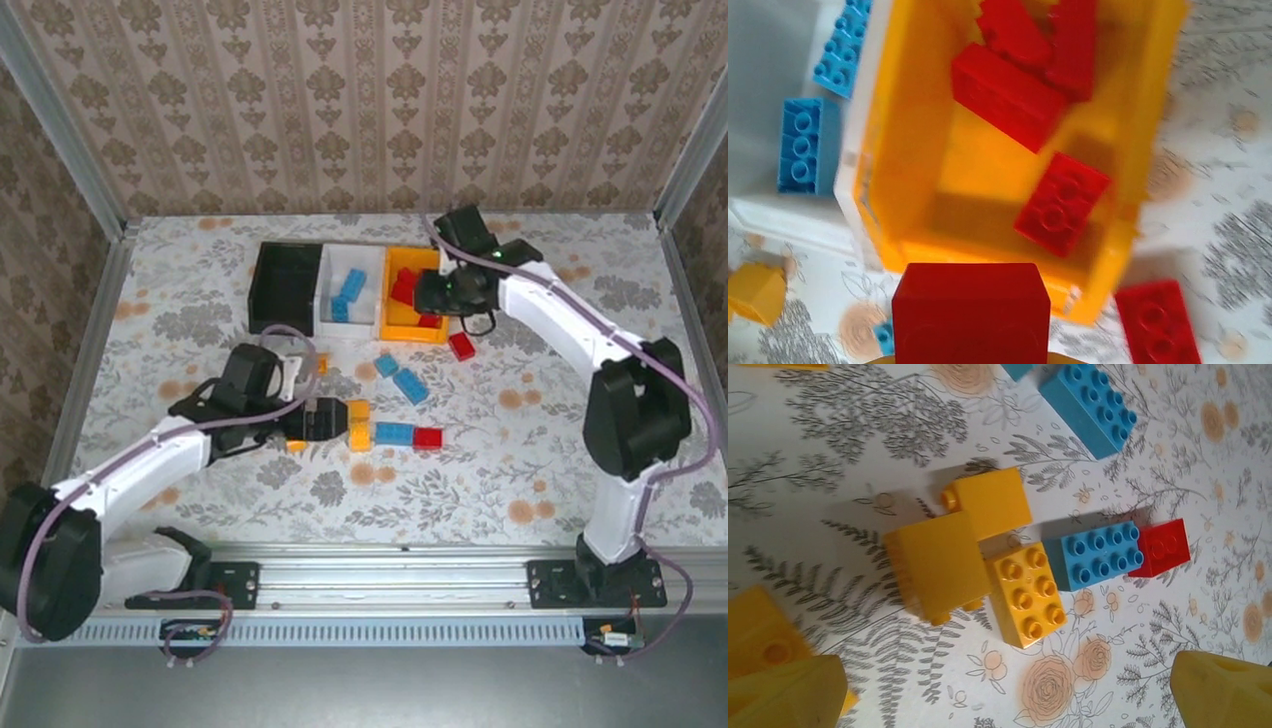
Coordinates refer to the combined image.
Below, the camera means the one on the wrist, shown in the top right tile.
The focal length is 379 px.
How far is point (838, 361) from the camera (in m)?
0.265
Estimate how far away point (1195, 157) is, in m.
0.204
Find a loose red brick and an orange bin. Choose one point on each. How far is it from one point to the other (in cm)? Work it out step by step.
Loose red brick: at (1158, 329), depth ≈ 19.0 cm
Orange bin: at (878, 160), depth ≈ 17.4 cm
Difference across the image ≈ 16.0 cm
Depth difference = 19.0 - 17.4 = 1.6 cm
Straight-line distance = √(difference across the image² + depth difference²) = √(16.0² + 1.6²) = 16.1 cm
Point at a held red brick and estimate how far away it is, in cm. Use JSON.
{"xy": [969, 335], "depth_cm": 7.7}
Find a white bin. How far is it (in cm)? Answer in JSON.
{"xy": [741, 53], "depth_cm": 22.2}
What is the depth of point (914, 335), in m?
0.077
